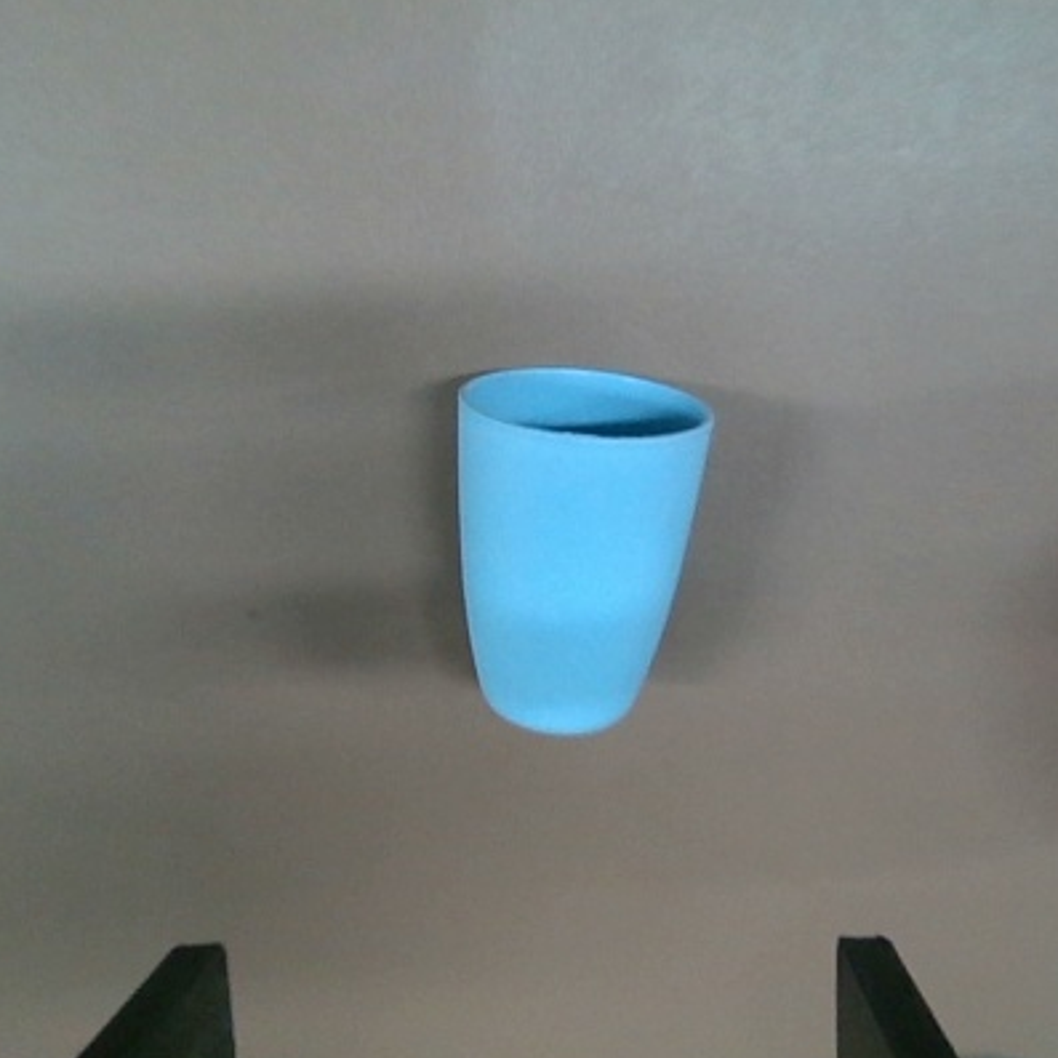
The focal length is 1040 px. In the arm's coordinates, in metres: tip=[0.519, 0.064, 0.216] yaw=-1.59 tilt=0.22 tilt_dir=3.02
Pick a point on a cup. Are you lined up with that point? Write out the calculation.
Cup: at (574, 550)
Where the gripper would land: (573, 615)
Gap right in the picture ≈ 0.001 m
Gap up in the picture ≈ 0.021 m
Picture right, in the arm's axes = (cos(yaw), sin(yaw)) = (cos(-1.59), sin(-1.59)) = (-0.019, -1.000)
Picture up, in the arm's axes = (-sin(yaw), cos(yaw)) = (1.000, -0.019)
Move = gap right · picture right + gap up · picture up = 0.001 · (-0.019, -1.000) + 0.021 · (1.000, -0.019) = (0.021, -0.001) m
New position = tip + move = (0.519, 0.064) + (0.021, -0.001) = (0.540, 0.063) m
Length of the move = √(0.021² + (-0.001)²) = 0.021 m
Lined up (within 0.02 m)? 0.021 ≥ 0.02, so no
